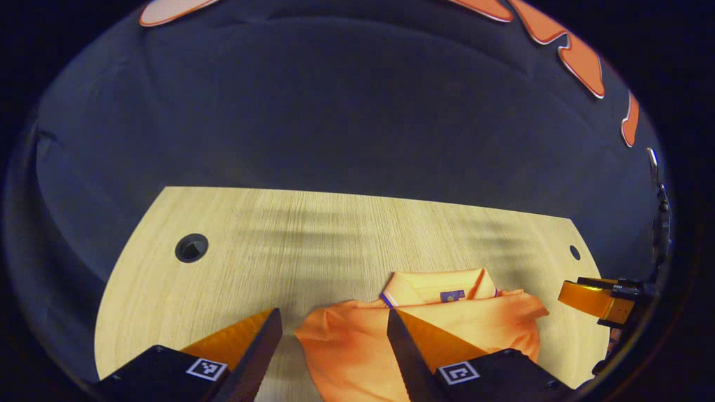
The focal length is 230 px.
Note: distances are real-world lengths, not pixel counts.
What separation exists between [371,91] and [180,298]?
0.384 meters

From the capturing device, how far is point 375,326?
207mm

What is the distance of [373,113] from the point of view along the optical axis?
0.900 ft

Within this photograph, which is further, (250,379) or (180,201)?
(180,201)

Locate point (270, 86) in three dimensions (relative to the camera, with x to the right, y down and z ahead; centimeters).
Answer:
(-10.3, -16.7, 23.2)

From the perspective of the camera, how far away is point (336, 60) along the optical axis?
0.703ft

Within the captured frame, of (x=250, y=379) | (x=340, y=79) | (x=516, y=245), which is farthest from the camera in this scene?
(x=516, y=245)

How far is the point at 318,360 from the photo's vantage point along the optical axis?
17.1 centimetres

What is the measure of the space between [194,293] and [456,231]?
16.74 inches

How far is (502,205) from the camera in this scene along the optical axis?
435 millimetres

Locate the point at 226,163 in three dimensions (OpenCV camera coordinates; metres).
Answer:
(-0.212, -0.075, 0.319)

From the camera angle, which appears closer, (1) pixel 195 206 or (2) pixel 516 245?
(1) pixel 195 206

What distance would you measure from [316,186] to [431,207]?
0.219 metres

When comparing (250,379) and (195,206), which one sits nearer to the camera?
(250,379)

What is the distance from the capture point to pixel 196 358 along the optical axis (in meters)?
0.051

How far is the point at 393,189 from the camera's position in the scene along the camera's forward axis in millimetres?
389

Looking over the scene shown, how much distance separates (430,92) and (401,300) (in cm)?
29.9

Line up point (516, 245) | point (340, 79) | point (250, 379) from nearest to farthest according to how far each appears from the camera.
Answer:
point (250, 379) < point (340, 79) < point (516, 245)

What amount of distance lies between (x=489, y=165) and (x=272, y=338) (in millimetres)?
405

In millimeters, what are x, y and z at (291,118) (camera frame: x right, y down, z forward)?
(-85, -127, 272)

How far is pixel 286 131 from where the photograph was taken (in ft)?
0.942

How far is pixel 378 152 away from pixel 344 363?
0.314 meters

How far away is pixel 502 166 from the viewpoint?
0.337 meters
